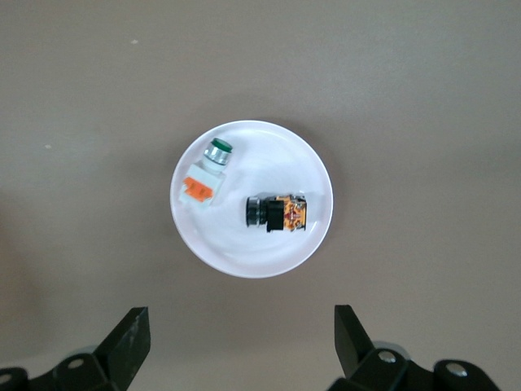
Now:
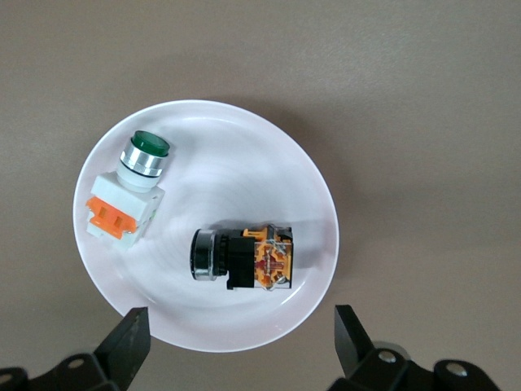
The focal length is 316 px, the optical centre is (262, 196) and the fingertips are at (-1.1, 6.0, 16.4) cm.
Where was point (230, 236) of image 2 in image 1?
[269, 200]
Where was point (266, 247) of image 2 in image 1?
[290, 205]
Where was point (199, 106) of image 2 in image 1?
[250, 123]
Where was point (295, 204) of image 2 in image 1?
[306, 181]
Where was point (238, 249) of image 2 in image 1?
[273, 207]
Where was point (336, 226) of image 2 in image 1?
[331, 194]
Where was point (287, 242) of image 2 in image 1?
[303, 202]
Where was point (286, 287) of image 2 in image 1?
[302, 230]
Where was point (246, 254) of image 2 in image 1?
[278, 209]
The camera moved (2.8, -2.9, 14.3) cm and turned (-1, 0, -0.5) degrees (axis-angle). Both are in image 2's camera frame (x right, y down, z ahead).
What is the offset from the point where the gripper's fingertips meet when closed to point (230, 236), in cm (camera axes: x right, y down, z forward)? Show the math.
In image 1: (269, 200)
Lens distortion: small
Without the rotation = (269, 200) rotated by (1, 0, 0.5) degrees = (269, 195)
Disparity in y = 195 − 236 = -41 px
Pixels from centre = 195 − 196 = -1 px
Depth = (focal length × move down − pixels from centre × move ahead) / disparity = (316 × (-2.9) − (-1) × 14.3) / (-41) = (-916.4 − (-14.3)) / (-41) = -902.1 / (-41) = 22.0 cm
Right of the camera = (x − centre x) × depth / focal length = (230 − 262) × 22.0 / 316 = -2.2 cm
Down from the camera = (y − centre y) × depth / focal length = (236 − 196) × 22.0 / 316 = 2.8 cm
From the fingertips = (right, down, depth) − fingertips = (-2.2, 2.8, 22.0) − (-1.1, 6.0, 16.4) = (-1.1, -3.2, 5.6) cm
Would closing now pinch that exact spot? no
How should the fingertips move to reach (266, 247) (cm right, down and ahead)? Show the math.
In image 1: (290, 205)
Lens distortion: small
Without the rotation = (290, 205) rotated by (1, 0, 0.5) degrees = (290, 200)
Disparity in y = 200 − 247 = -47 px
Pixels from centre = 200 − 196 = 4 px
Depth = (focal length × move down − pixels from centre × move ahead) / disparity = (316 × (-2.9) − 4 × 14.3) / (-47) = (-916.4 − 57.2) / (-47) = -973.6 / (-47) = 20.7 cm
Right of the camera = (x − centre x) × depth / focal length = (266 − 262) × 20.7 / 316 = 0.3 cm
Down from the camera = (y − centre y) × depth / focal length = (247 − 196) × 20.7 / 316 = 3.3 cm
From the fingertips = (right, down, depth) − fingertips = (0.3, 3.3, 20.7) − (-1.1, 6.0, 16.4) = (1.4, -2.7, 4.3) cm
Would closing now pinch that exact spot? no
